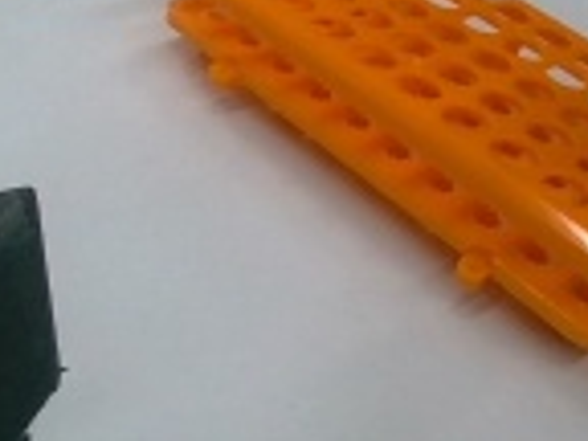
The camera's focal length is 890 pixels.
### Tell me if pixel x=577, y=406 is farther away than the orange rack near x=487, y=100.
No.

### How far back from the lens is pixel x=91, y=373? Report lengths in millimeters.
260 mm.

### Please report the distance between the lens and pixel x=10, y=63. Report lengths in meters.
0.370 m.

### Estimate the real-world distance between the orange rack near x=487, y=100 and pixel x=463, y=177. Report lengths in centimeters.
4.5 cm.

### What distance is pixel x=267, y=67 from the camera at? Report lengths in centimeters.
36.3 cm.

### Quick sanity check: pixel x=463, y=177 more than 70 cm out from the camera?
No.

